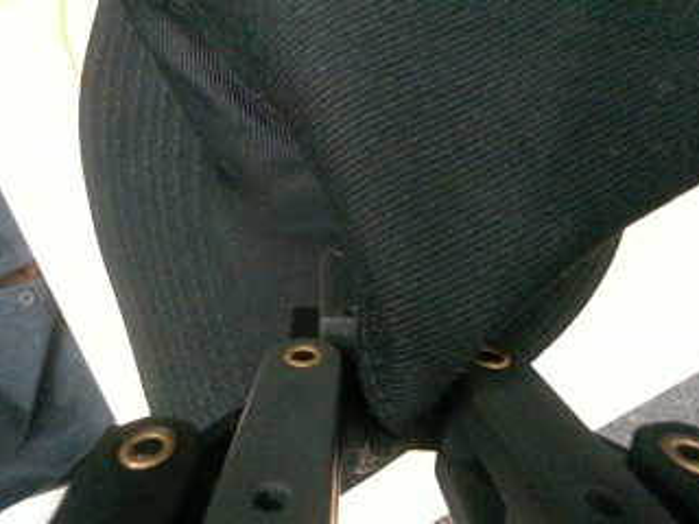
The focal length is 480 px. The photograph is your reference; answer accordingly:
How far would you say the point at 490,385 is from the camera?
0.243ft

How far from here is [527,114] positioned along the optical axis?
0.071 m

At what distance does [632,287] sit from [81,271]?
49.9cm

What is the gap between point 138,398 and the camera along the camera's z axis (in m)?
0.416

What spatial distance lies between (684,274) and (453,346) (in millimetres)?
463

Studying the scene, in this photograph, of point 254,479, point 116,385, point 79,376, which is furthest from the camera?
point 79,376

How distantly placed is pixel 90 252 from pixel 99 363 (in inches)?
4.03

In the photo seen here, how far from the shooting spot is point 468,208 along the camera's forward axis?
0.071m

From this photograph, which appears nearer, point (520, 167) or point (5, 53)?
point (520, 167)

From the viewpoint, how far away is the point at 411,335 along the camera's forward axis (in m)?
0.073

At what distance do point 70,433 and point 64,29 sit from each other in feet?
1.348

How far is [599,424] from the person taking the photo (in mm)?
430

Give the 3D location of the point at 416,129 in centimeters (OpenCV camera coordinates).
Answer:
(1.0, -1.9, 7.1)

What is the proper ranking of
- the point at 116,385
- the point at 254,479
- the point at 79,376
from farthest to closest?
1. the point at 79,376
2. the point at 116,385
3. the point at 254,479

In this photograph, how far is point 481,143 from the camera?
0.232 ft

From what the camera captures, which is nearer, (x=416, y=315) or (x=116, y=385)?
(x=416, y=315)

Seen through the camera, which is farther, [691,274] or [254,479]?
[691,274]

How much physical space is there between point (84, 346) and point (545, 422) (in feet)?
1.461

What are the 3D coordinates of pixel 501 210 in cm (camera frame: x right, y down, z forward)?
(2.2, -0.8, 7.1)

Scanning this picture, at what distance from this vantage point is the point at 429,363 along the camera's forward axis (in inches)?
2.93

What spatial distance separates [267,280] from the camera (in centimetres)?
18.1

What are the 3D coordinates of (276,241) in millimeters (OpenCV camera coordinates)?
(-28, -8, 182)

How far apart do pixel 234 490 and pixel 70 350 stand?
0.488m
